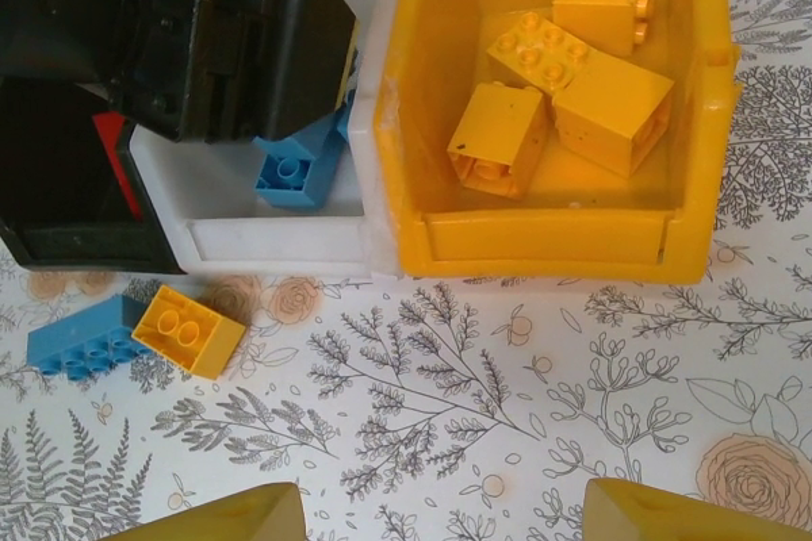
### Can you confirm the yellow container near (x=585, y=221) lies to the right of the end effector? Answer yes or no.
Yes

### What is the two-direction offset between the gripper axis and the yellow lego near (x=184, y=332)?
Move the gripper 128 millimeters left and 54 millimeters down.

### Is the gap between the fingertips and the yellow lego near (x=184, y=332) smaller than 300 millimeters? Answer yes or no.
Yes

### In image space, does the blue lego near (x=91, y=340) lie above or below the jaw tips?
The blue lego near (x=91, y=340) appears above the jaw tips in the frame.

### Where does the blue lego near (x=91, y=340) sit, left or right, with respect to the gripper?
Left, I think.

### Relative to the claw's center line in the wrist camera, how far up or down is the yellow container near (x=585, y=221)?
Jog 17 millimeters up.

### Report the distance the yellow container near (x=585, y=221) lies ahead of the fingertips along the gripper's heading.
121 millimeters forward.

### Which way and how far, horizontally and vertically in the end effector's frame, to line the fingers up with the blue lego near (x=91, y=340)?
The in-plane displacement from the gripper axis to the blue lego near (x=91, y=340) amounts to 178 millimeters left and 59 millimeters down.

